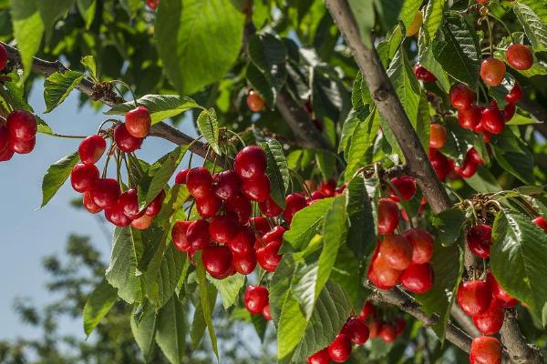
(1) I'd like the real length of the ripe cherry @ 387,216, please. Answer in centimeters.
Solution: 2.2 centimeters
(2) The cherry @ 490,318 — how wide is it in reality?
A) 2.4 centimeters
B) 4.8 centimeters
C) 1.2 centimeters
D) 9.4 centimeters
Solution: A
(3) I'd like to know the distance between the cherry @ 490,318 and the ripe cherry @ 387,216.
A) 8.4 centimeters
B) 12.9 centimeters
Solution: B
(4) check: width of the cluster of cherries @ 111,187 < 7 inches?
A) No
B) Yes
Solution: B
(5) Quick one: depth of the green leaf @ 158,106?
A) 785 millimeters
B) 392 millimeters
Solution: A
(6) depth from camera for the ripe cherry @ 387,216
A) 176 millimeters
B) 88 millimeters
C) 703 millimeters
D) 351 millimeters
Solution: C
